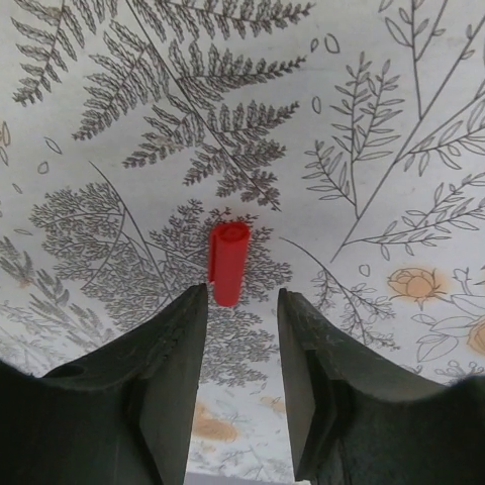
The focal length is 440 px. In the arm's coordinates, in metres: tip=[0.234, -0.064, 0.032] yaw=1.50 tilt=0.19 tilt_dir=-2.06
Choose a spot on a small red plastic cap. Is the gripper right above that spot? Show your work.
Small red plastic cap: at (229, 234)
Going straight down, the gripper lands at: (247, 264)
Offset right in the picture ≈ -0.007 m
Offset up in the picture ≈ 0.014 m
Picture right, in the arm's axes = (cos(yaw), sin(yaw)) = (cos(1.50), sin(1.50)) = (0.071, 0.997)
Picture up, in the arm's axes = (-sin(yaw), cos(yaw)) = (-0.997, 0.071)
Move = offset right × picture right + offset up × picture up = -0.007 × (0.071, 0.997) + 0.014 × (-0.997, 0.071) = (-0.014, -0.006) m
Target = tip + move = (0.234, -0.064) + (-0.014, -0.006) = (0.220, -0.070) m
Distance to move = √((-0.014)² + (-0.006)²) = 0.015 m
Lined up (within 0.02 m)? 0.015 < 0.02, so yes
